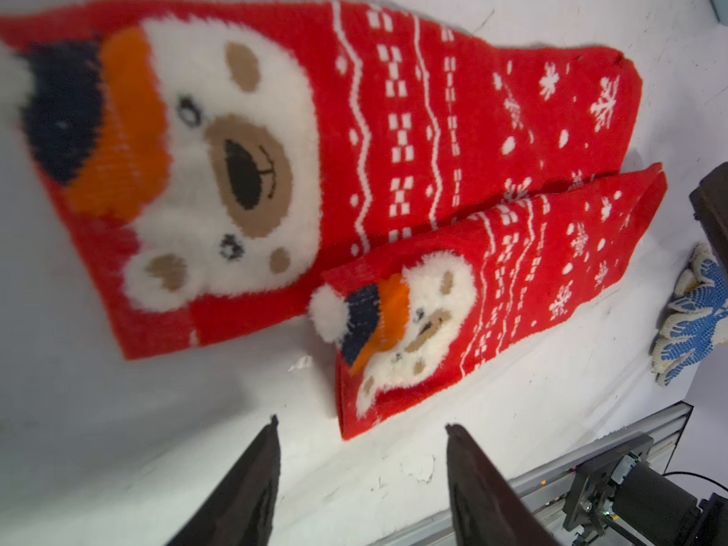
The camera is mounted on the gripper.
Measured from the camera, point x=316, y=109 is 78 mm away.
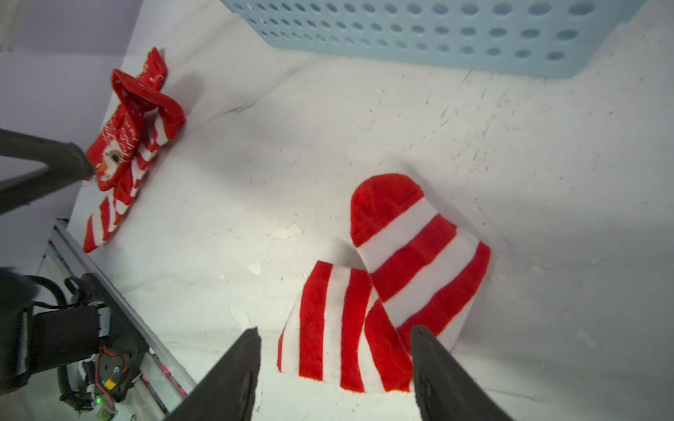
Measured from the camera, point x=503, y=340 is 138 mm away.
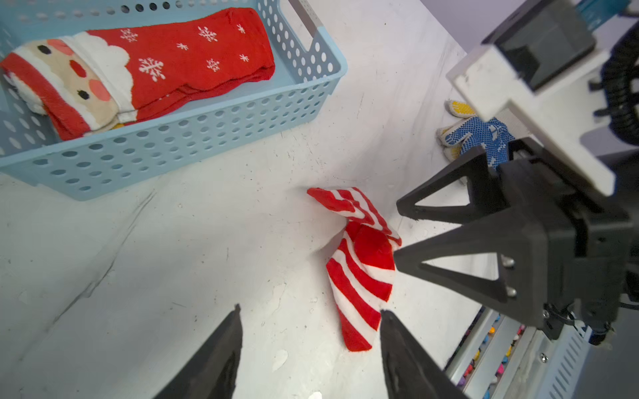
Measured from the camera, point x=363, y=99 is 358 mm away.
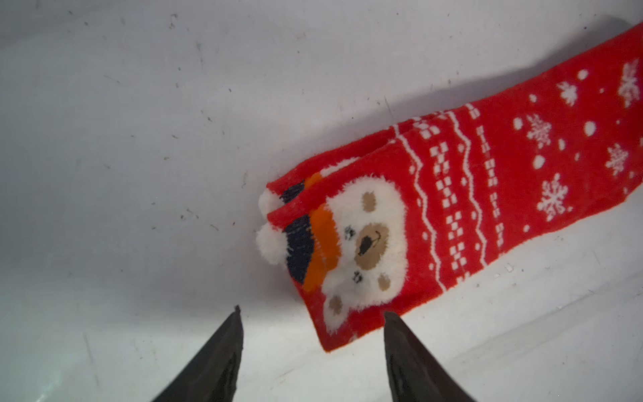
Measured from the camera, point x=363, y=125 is 115 mm away.
